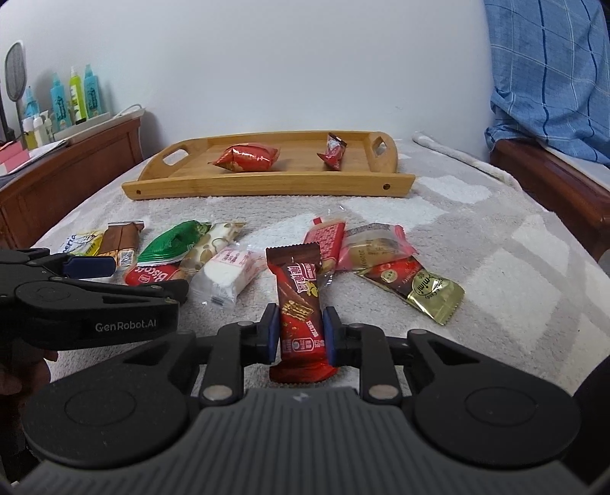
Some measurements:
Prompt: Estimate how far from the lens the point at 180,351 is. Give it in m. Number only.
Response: 0.073

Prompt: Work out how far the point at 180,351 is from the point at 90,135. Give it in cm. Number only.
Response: 69.0

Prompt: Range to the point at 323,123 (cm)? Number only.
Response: 68.4

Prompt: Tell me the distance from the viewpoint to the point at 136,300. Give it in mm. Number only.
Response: 129

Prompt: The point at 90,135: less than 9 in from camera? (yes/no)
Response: No.

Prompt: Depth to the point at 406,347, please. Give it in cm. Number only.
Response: 8.4

